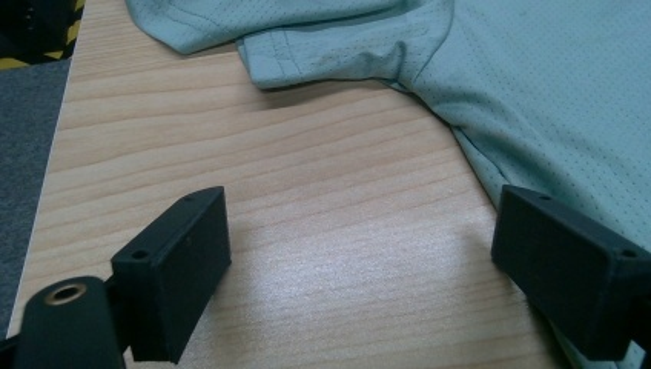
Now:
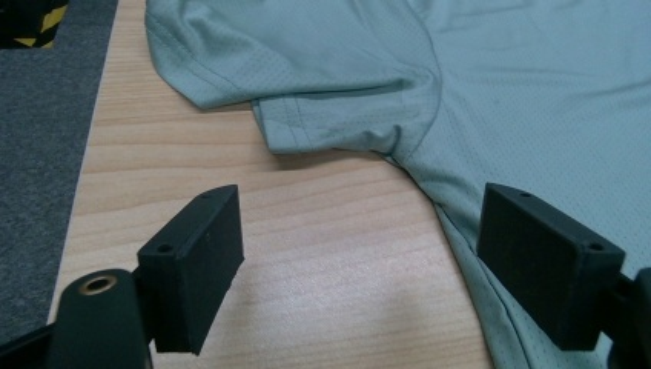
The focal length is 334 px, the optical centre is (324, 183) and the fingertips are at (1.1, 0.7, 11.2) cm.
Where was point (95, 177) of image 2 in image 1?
[71, 133]
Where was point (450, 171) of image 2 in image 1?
[469, 87]
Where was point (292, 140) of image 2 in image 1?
[279, 71]
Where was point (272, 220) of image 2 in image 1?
[262, 161]
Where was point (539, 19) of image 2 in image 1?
out of view
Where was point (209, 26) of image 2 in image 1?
out of view
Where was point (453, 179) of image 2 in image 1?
[473, 95]
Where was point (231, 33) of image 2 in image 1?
out of view
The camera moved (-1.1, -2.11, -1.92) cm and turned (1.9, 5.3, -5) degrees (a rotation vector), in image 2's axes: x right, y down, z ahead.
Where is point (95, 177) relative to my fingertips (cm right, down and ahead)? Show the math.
In image 1: (71, 133)
Lens distortion: small
With the camera's turn undone = (71, 133) rotated by (-1.9, -5.3, 5) degrees = (26, 116)
Parallax in x = 26 − 95 = -69 px
Pixels from centre = 26 − 324 = -298 px
Depth = (focal length × move right − pixels from centre × move ahead) ÷ parallax = (334 × (-1.1) − (-298) × (-1.92)) ÷ (-69) = (-367.4 − 572.16) ÷ (-69) = -939.56 ÷ (-69) = 13.6 cm
Right of the camera = (x − centre x) × depth ÷ focal length = (95 − 324) × 13.6 ÷ 334 = -9.3 cm
Down from the camera = (y − centre y) × depth ÷ focal length = (177 − 183) × 13.6 ÷ 334 = -0.2 cm
Offset = (right, down, depth) − fingertips = (-9.3, -0.2, 13.6) − (1.1, 0.7, 11.2) = (-10.4, -0.9, 2.4) cm
Between the fingers? no
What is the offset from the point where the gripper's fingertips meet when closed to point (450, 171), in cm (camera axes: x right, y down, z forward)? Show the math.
In image 1: (469, 87)
Lens distortion: small
With the camera's turn undone = (469, 87) rotated by (-1.9, -5.3, 5) degrees = (440, 113)
Parallax in y = 113 − 171 = -58 px
Pixels from centre = 113 − 183 = -70 px
Depth = (focal length × move down − pixels from centre × move ahead) ÷ parallax = (334 × (-2.11) − (-70) × (-1.92)) ÷ (-58) = (-704.74 − 134.4) ÷ (-58) = -839.14 ÷ (-58) = 14.5 cm
Right of the camera = (x − centre x) × depth ÷ focal length = (450 − 324) × 14.5 ÷ 334 = 5.5 cm
Down from the camera = (y − centre y) × depth ÷ focal length = (171 − 183) × 14.5 ÷ 334 = -0.5 cm
Offset = (right, down, depth) − fingertips = (5.5, -0.5, 14.5) − (1.1, 0.7, 11.2) = (4.4, -1.2, 3.3) cm
Between the fingers? no
